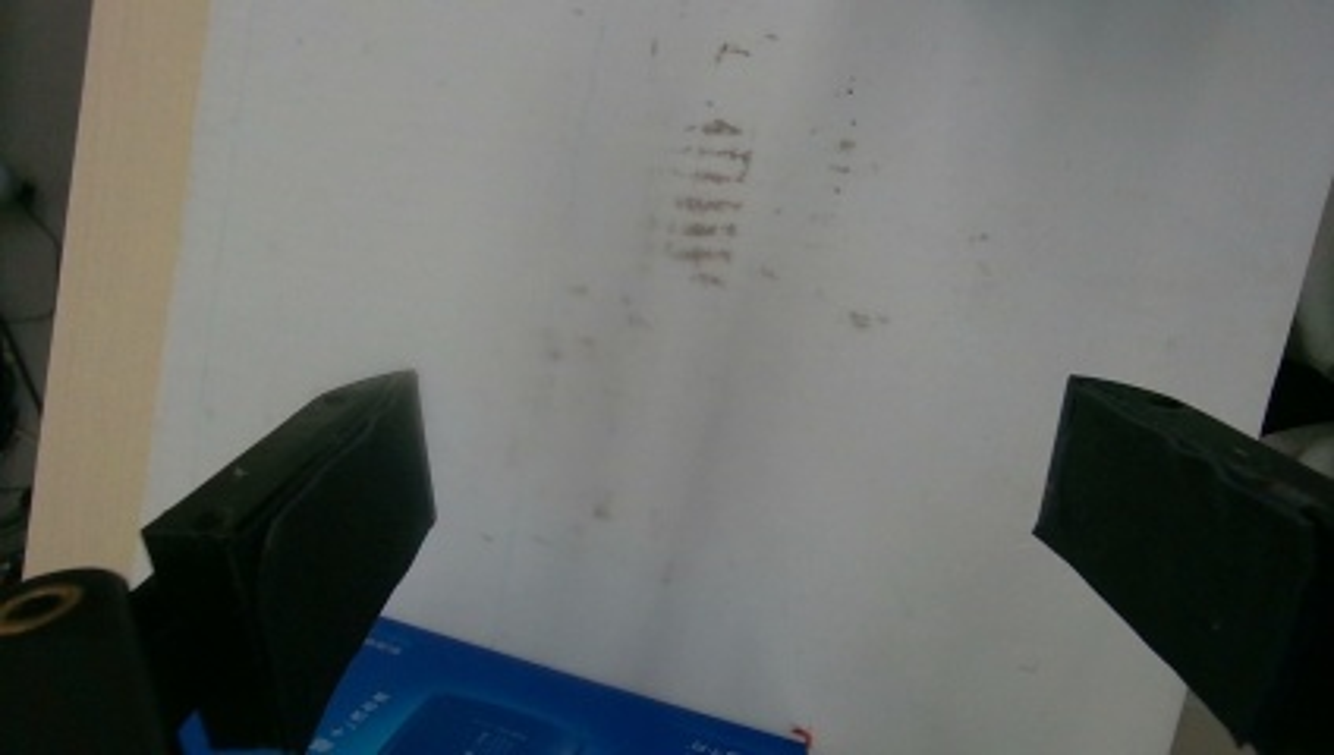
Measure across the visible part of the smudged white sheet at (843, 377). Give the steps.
Actual size ~ 50.7 cm
Opposite edges: (162, 377), (1272, 377)
Apparent size = 1272 - 162 = 1110 px
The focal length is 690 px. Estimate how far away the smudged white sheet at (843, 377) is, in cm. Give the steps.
Depth = focal length * actual size / apparent size = 690 * 50.7 / 1110 = 31.5 cm
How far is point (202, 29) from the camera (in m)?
0.338
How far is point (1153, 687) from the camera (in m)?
0.280
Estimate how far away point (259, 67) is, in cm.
33.4
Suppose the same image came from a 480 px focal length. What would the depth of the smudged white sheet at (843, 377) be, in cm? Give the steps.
Depth = focal length * actual size / apparent size = 480 * 50.7 / 1110 = 21.9 cm
